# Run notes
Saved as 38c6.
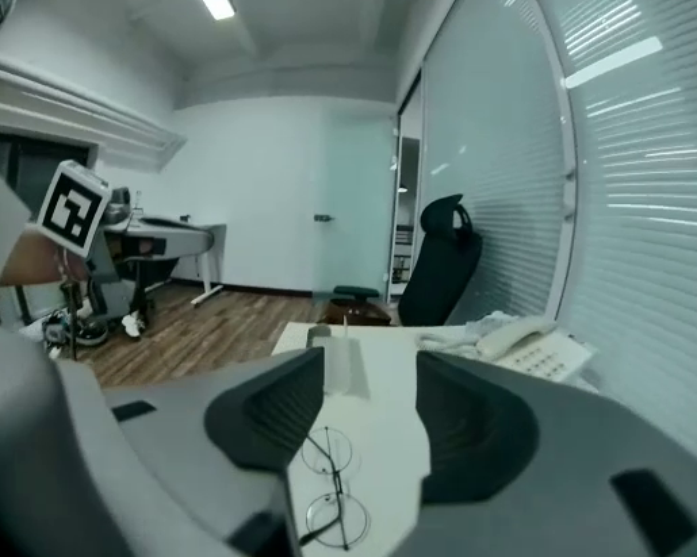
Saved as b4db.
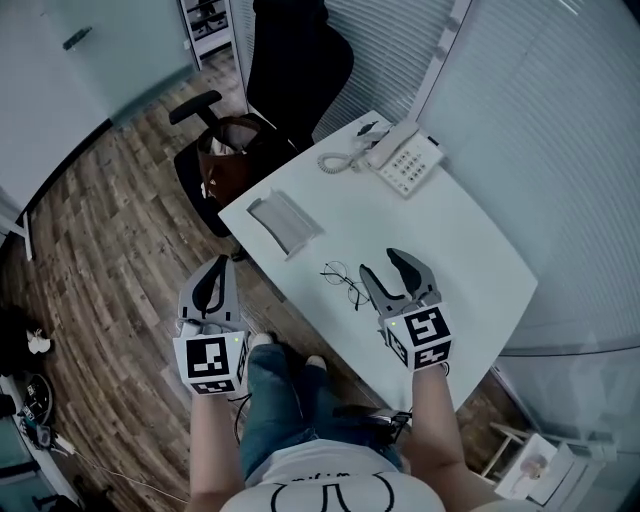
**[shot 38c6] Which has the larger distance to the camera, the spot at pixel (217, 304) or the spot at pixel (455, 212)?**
The spot at pixel (217, 304), it's more distant.

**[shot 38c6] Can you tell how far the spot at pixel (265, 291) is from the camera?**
That's 264 cm.

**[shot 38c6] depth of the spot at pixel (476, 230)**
Somewhere near 72 cm.

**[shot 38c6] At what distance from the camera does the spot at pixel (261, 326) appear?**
It's roughly 193 cm from the lens.

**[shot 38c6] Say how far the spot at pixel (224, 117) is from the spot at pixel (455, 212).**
Straight line: 303 cm.

